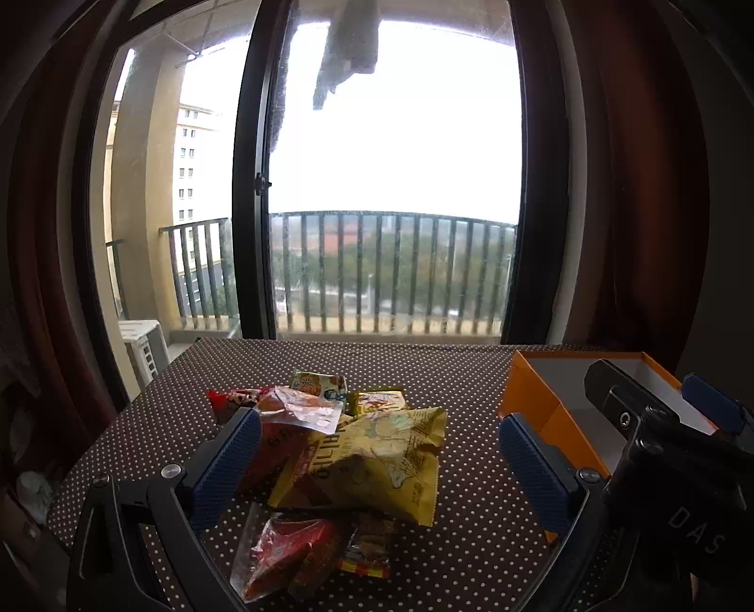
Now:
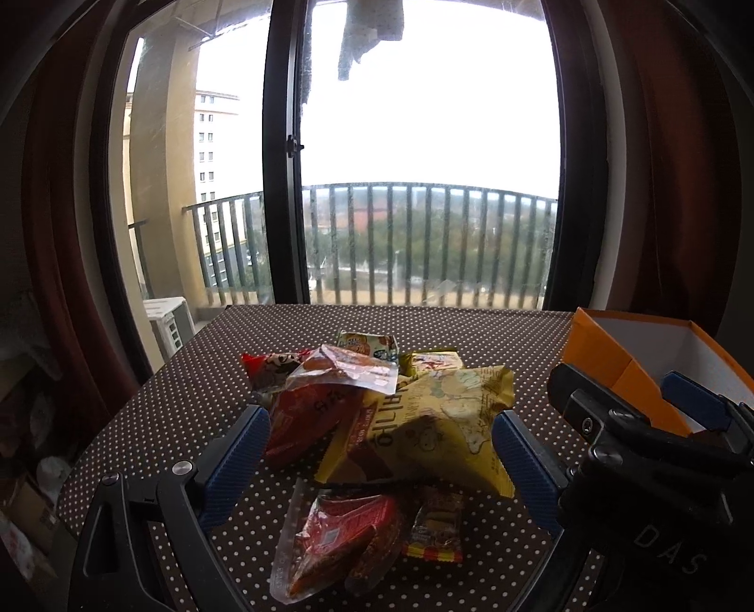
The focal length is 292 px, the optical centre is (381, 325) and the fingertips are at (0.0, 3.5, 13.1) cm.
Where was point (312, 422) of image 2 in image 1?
[266, 455]
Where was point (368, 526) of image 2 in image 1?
[305, 544]
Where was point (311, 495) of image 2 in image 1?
[265, 517]
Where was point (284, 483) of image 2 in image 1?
[243, 506]
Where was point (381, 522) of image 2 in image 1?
[317, 541]
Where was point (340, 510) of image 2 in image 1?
[288, 530]
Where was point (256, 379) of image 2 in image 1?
[219, 414]
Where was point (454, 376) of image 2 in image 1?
[389, 418]
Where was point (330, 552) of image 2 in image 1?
[275, 563]
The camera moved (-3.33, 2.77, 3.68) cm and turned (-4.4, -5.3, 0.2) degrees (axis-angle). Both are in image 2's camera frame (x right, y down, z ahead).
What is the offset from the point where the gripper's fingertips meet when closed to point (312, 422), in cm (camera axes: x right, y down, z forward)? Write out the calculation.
Match in image 1: (266, 455)
Lens distortion: too large to triangulate
Depth ~ 27.2 cm
Right of the camera ~ -6.9 cm
Down from the camera ~ 9.7 cm
Offset = (right, down, depth) - fingertips = (-6.9, 9.7, 27.2) - (0.0, 3.5, 13.1) = (-6.9, 6.2, 14.1) cm
Would the fingertips close on that exact spot? no
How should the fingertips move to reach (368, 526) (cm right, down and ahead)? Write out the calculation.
Match in image 1: (305, 544)
Lens distortion: too large to triangulate
Depth ~ 15.2 cm
Right of the camera ~ -0.9 cm
Down from the camera ~ 12.7 cm
Offset = (right, down, depth) - fingertips = (-0.9, 12.7, 15.2) - (0.0, 3.5, 13.1) = (-0.9, 9.2, 2.1) cm
Would the fingertips close on that exact spot? no
